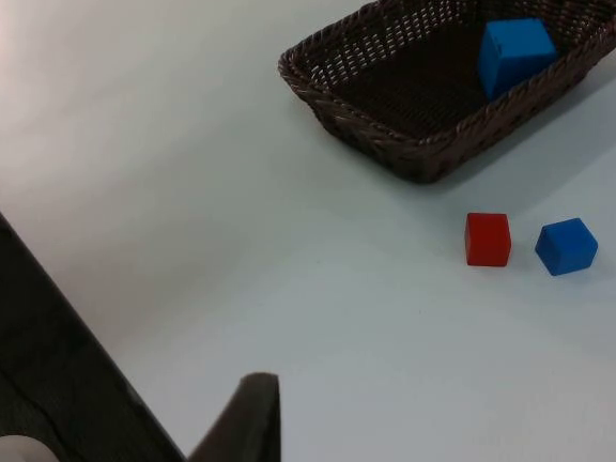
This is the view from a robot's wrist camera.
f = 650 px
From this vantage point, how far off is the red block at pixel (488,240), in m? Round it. 0.48
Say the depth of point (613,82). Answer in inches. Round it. 25
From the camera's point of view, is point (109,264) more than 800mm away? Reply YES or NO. NO
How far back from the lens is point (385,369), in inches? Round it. 17
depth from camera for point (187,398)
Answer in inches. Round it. 17
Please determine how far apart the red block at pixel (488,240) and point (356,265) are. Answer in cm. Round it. 10
